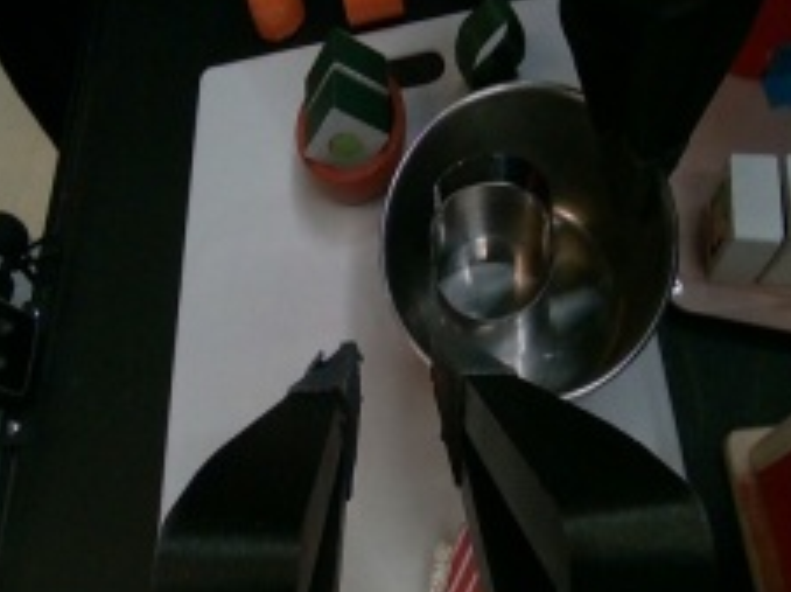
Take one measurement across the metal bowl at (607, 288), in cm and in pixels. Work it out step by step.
True span ≈ 13.7 cm
Edge pixels: (391, 196), (672, 268)
Span in pixels = √((672 − 391)² + (268 − 196)²) = 290 px
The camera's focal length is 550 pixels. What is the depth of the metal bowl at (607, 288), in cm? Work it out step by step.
Depth = focal length × true span ÷ span in pixels = 550 × 13.7 ÷ 290 = 26.0 cm
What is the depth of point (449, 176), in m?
0.302
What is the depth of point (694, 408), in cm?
28.7
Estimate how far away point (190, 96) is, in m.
0.431
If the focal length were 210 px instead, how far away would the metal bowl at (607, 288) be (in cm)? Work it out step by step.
Depth = focal length × true span ÷ span in pixels = 210 × 13.7 ÷ 290 = 9.9 cm
